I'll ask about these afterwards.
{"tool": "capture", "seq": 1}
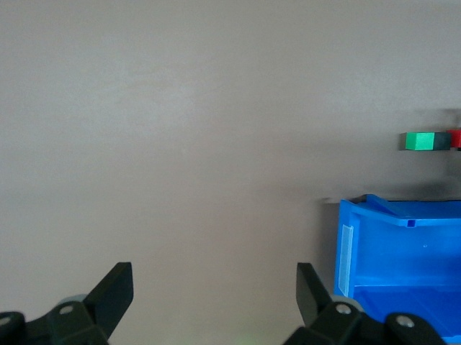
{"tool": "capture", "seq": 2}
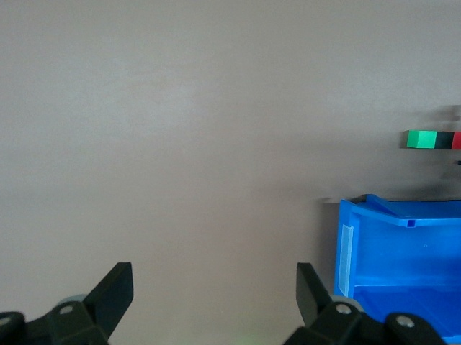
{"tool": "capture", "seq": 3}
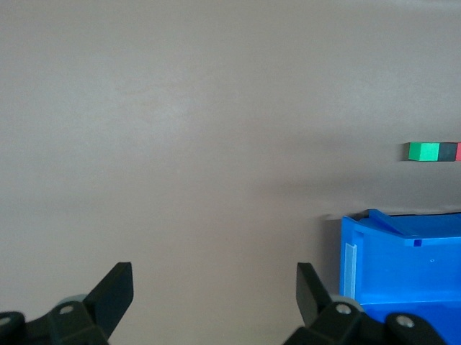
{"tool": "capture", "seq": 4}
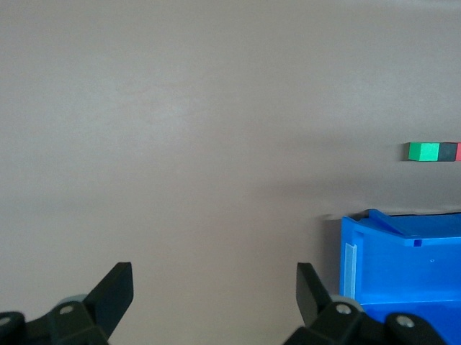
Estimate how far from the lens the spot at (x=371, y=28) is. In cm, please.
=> 52.4 cm
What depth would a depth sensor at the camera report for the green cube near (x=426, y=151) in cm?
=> 53.0 cm
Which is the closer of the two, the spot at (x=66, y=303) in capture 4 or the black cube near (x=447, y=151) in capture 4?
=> the spot at (x=66, y=303) in capture 4
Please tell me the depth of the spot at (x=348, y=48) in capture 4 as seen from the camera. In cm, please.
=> 53.1 cm
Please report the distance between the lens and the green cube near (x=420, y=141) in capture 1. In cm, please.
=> 55.3 cm
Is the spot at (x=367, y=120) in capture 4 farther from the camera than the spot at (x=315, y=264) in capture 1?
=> no
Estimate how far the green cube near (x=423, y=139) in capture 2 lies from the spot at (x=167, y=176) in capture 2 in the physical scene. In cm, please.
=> 52.8 cm
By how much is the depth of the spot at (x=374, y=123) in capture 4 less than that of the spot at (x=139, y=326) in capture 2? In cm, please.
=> 12.7 cm
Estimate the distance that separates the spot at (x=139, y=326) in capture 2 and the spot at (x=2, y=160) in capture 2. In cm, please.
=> 49.7 cm
